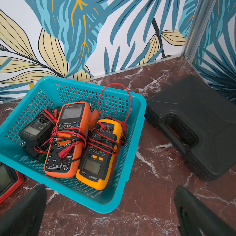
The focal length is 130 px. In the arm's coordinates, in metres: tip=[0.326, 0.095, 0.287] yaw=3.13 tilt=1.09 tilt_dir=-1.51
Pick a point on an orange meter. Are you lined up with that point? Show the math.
Orange meter: pixel (70, 138)
Where the gripper would land, going straight down: (125, 211)
Error right in the image ≈ -0.109 m
Error up in the image ≈ 0.120 m
Image right, in the arm's axes = (cos(yaw), sin(yaw)) = (cos(3.13), sin(3.13)) = (-1.000, 0.012)
Image up, in the arm's axes = (-sin(yaw), cos(yaw)) = (-0.012, -1.000)
Move = error right × image right + error up × image up = -0.109 × (-1.000, 0.012) + 0.120 × (-0.012, -1.000) = (0.108, -0.121) m
Goal = tip + move = (0.326, 0.095) + (0.108, -0.121) = (0.434, -0.026) m
Distance to move = √(0.108² + (-0.121)²) = 0.162 m
Lined up (within 0.02 m)? 0.162 ≥ 0.02, so no
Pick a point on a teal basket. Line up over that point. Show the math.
Teal basket: pixel (139, 110)
Where the gripper would land, going straight down: (125, 211)
Error right in the image ≈ 0.054 m
Error up in the image ≈ 0.200 m
Image right, in the arm's axes = (cos(yaw), sin(yaw)) = (cos(3.13), sin(3.13)) = (-1.000, 0.012)
Image up, in the arm's axes = (-sin(yaw), cos(yaw)) = (-0.012, -1.000)
Move = error right × image right + error up × image up = 0.054 × (-1.000, 0.012) + 0.200 × (-0.012, -1.000) = (-0.056, -0.199) m
Goal = tip + move = (0.326, 0.095) + (-0.056, -0.199) = (0.270, -0.104) m
Distance to move = √((-0.056)² + (-0.199)²) = 0.207 m
Lined up to begin with (within 0.02 m)? 0.207 ≥ 0.02, so no
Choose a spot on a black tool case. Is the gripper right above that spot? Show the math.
Black tool case: pixel (208, 126)
Where the gripper would land, going straight down: (125, 211)
Error right in the image ≈ 0.216 m
Error up in the image ≈ 0.159 m
Image right, in the arm's axes = (cos(yaw), sin(yaw)) = (cos(3.13), sin(3.13)) = (-1.000, 0.012)
Image up, in the arm's axes = (-sin(yaw), cos(yaw)) = (-0.012, -1.000)
Move = error right × image right + error up × image up = 0.216 × (-1.000, 0.012) + 0.159 × (-0.012, -1.000) = (-0.218, -0.156) m
Goal = tip + move = (0.326, 0.095) + (-0.218, -0.156) = (0.108, -0.061) m
Distance to move = √((-0.218)² + (-0.156)²) = 0.268 m
Lined up (within 0.02 m)? 0.268 ≥ 0.02, so no
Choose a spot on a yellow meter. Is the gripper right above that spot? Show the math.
Yellow meter: pixel (100, 161)
Where the gripper would land, going straight down: (125, 211)
Error right in the image ≈ -0.044 m
Error up in the image ≈ 0.078 m
Image right, in the arm's axes = (cos(yaw), sin(yaw)) = (cos(3.13), sin(3.13)) = (-1.000, 0.012)
Image up, in the arm's axes = (-sin(yaw), cos(yaw)) = (-0.012, -1.000)
Move = error right × image right + error up × image up = -0.044 × (-1.000, 0.012) + 0.078 × (-0.012, -1.000) = (0.043, -0.079) m
Goal = tip + move = (0.326, 0.095) + (0.043, -0.079) = (0.369, 0.016) m
Distance to move = √(0.043² + (-0.079)²) = 0.090 m
Lined up (within 0.02 m)? 0.090 ≥ 0.02, so no
